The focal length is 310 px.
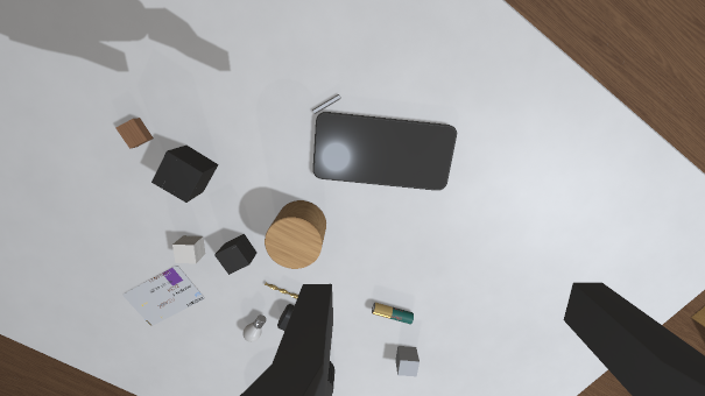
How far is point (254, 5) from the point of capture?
29.0 cm

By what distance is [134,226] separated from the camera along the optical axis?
360mm

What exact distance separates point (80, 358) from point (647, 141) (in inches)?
28.60

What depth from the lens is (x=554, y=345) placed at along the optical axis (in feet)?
1.331

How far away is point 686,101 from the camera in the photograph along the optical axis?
1004 millimetres

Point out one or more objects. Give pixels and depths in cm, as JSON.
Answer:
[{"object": "cube", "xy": [235, 254], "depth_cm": 33.9}, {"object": "battery", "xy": [393, 313], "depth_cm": 37.7}, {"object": "block", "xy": [184, 172], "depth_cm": 30.1}, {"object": "phone", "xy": [382, 150], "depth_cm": 32.1}, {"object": "cylinder", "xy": [296, 234], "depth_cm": 30.4}]

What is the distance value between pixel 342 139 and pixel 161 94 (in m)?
0.185

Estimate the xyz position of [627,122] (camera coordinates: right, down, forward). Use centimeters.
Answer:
(28.0, -7.6, 31.8)

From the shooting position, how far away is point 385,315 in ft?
1.236

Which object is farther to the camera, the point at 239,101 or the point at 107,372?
the point at 107,372

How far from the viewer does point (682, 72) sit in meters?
0.977

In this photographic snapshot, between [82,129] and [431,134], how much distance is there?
35.8cm

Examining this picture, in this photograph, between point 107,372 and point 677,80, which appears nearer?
point 107,372

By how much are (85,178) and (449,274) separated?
421 millimetres

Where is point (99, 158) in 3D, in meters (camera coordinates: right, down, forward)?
(-0.268, -0.041, 0.336)

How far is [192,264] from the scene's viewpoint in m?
0.375

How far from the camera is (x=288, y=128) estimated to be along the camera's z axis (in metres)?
0.324
